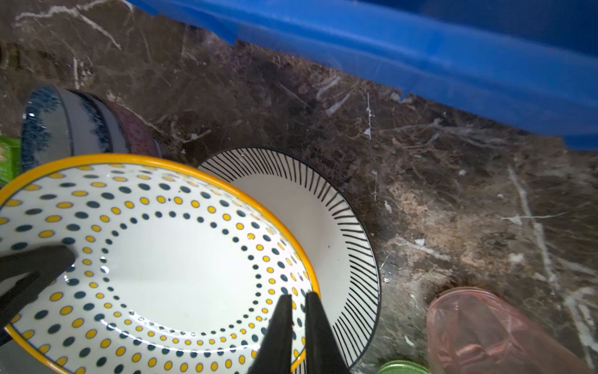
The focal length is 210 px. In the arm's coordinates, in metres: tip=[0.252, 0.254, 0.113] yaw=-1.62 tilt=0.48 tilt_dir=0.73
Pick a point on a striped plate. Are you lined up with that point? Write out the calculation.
Striped plate: pixel (297, 194)
Where the gripper would land: (315, 269)
Gap right in the image ≈ -0.033 m
Gap up in the image ≈ 0.031 m
Image right, in the arm's axes = (cos(yaw), sin(yaw)) = (cos(-1.62), sin(-1.62)) = (-0.049, -0.999)
Image up, in the arm's axes = (-sin(yaw), cos(yaw)) = (0.999, -0.049)
Move = gap right × image right + gap up × image up = -0.033 × (-0.049, -0.999) + 0.031 × (0.999, -0.049) = (0.033, 0.031) m
New position = tip + move = (0.252, 0.254) + (0.033, 0.031) = (0.285, 0.285) m
Distance to move = √(0.033² + 0.031²) = 0.045 m
Lined up (within 0.02 m)? 0.045 ≥ 0.02, so no
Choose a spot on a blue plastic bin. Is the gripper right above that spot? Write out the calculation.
Blue plastic bin: pixel (503, 60)
Where the gripper would land: (315, 269)
Gap right in the image ≈ 0.067 m
Gap up in the image ≈ 0.089 m
Image right, in the arm's axes = (cos(yaw), sin(yaw)) = (cos(-1.62), sin(-1.62)) = (-0.049, -0.999)
Image up, in the arm's axes = (-sin(yaw), cos(yaw)) = (0.999, -0.049)
Move = gap right × image right + gap up × image up = 0.067 × (-0.049, -0.999) + 0.089 × (0.999, -0.049) = (0.086, -0.071) m
New position = tip + move = (0.252, 0.254) + (0.086, -0.071) = (0.338, 0.183) m
Distance to move = √(0.086² + (-0.071)²) = 0.112 m
Lined up (within 0.02 m)? 0.112 ≥ 0.02, so no
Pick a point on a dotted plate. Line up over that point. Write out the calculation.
Dotted plate: pixel (177, 279)
Where the gripper would land: (315, 269)
Gap right in the image ≈ -0.109 m
Gap up in the image ≈ -0.025 m
Image right, in the arm's axes = (cos(yaw), sin(yaw)) = (cos(-1.62), sin(-1.62)) = (-0.049, -0.999)
Image up, in the arm's axes = (-sin(yaw), cos(yaw)) = (0.999, -0.049)
Move = gap right × image right + gap up × image up = -0.109 × (-0.049, -0.999) + (-0.025) × (0.999, -0.049) = (-0.020, 0.110) m
New position = tip + move = (0.252, 0.254) + (-0.020, 0.110) = (0.232, 0.364) m
Distance to move = √((-0.020)² + 0.110²) = 0.112 m
Already lined up (within 0.02 m)? 0.112 ≥ 0.02, so no
